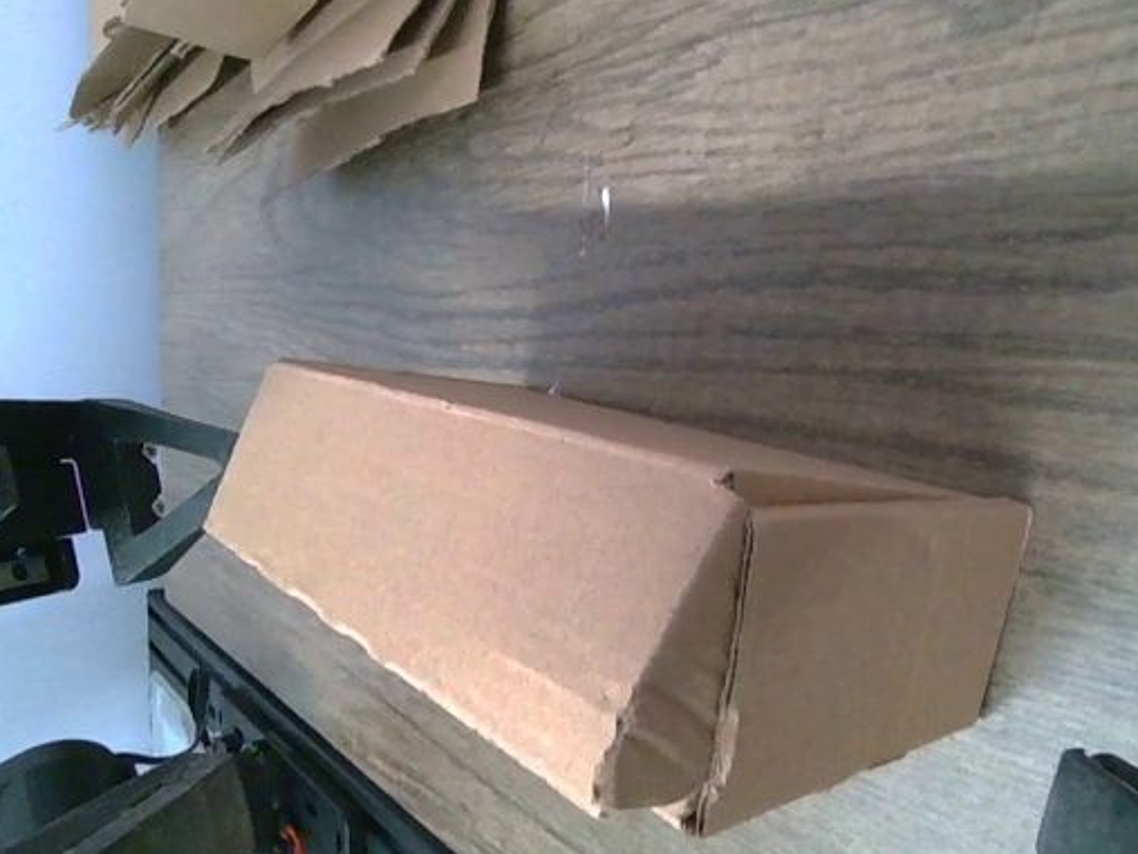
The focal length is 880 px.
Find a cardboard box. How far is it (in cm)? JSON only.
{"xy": [697, 624], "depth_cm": 12.2}
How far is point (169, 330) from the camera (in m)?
0.635
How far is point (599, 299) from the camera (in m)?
0.280
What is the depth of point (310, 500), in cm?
20.3
